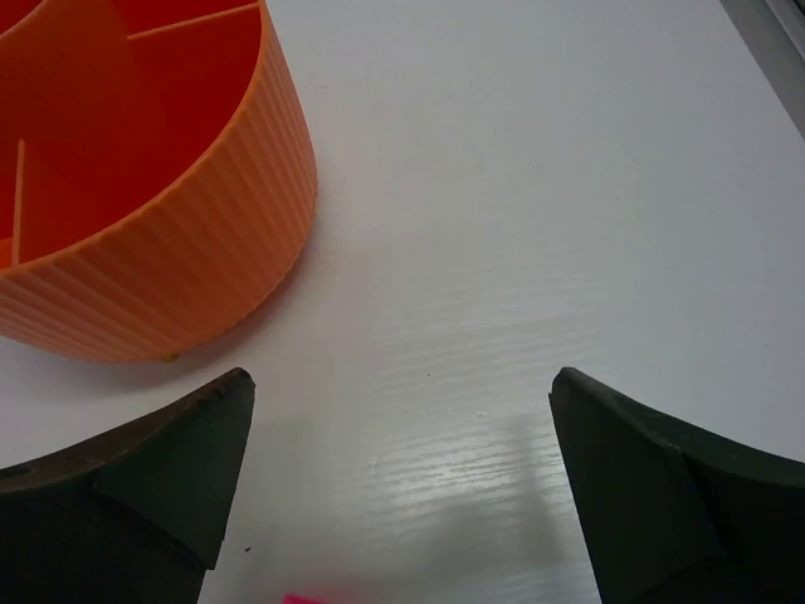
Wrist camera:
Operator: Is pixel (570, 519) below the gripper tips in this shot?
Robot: yes
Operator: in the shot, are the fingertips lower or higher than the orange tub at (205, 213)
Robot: lower
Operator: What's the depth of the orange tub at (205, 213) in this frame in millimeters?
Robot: 143
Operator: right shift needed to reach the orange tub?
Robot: no
